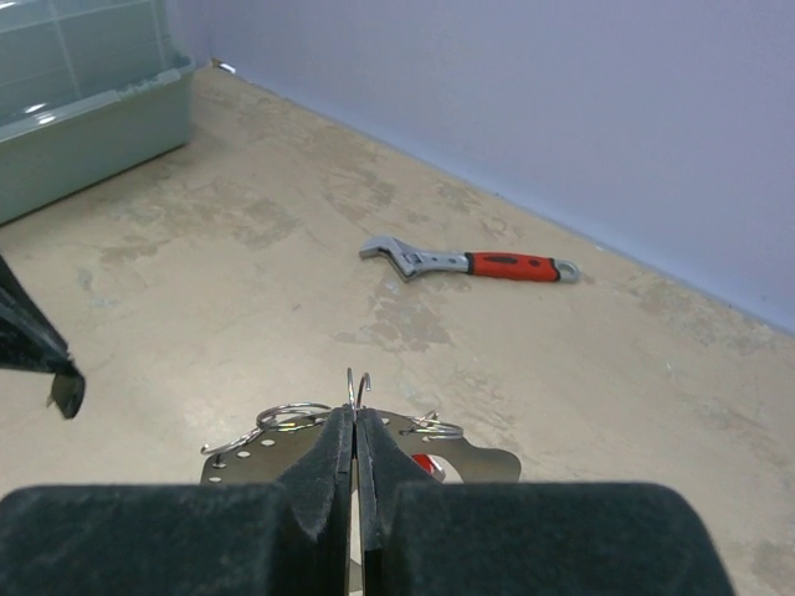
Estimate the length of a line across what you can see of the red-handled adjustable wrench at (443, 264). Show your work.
True size: about 24.6 cm
Edges: (359, 253), (568, 281)
Apparent size = sqrt((568 - 359)^2 + (281 - 253)^2) = 211 px
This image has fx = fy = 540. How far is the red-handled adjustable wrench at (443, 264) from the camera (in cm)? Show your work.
Distance from the camera = focal length * true size / apparent size = 540 * 24.6 / 211 = 63.0 cm
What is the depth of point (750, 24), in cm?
50.7
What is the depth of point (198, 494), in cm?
3.5
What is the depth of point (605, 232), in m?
0.70
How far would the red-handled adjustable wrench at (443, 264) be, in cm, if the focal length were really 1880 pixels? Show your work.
Distance from the camera = focal length * true size / apparent size = 1880 * 24.6 / 211 = 219.2 cm
